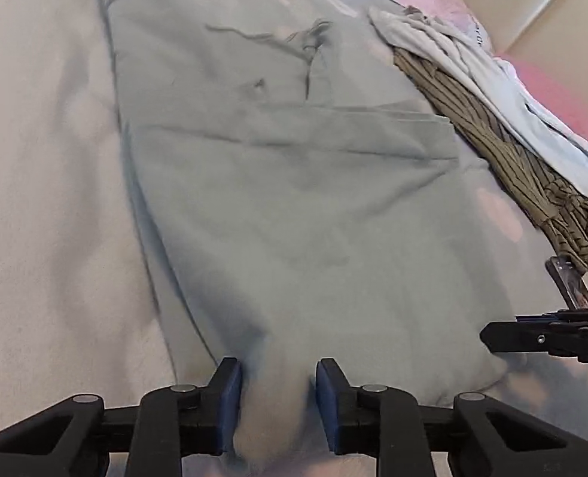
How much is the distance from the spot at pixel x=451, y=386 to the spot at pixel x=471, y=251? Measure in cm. My estimate is 9.6 cm.
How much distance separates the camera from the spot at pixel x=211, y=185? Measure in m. The spot at pixel x=211, y=185 sits about 0.205 m away.
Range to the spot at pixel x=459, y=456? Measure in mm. Its depth is about 82 mm.
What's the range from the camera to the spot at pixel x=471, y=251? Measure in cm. 26.9 cm or so.
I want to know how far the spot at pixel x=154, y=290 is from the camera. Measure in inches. It's about 7.0 in away.
